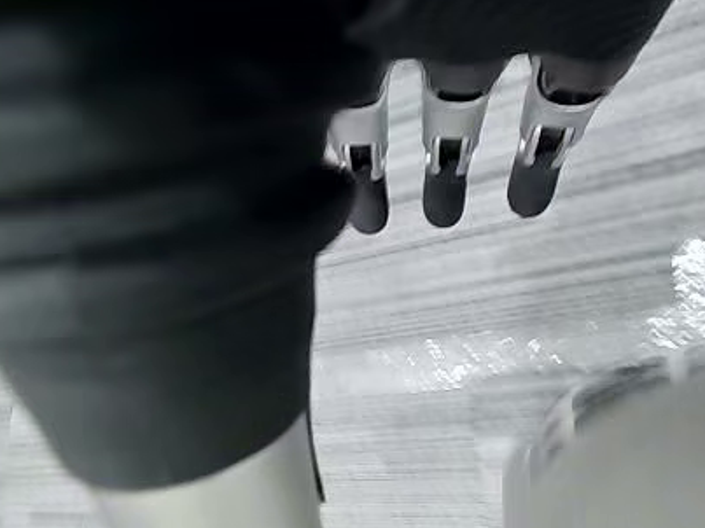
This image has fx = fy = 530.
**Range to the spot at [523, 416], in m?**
About 0.544 m

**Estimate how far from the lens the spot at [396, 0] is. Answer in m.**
About 0.067 m

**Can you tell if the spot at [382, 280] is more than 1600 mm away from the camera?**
No

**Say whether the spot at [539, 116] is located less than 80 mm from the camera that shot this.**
No

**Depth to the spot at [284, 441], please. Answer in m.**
About 0.068 m

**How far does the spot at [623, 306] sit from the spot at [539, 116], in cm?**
About 44.7 cm

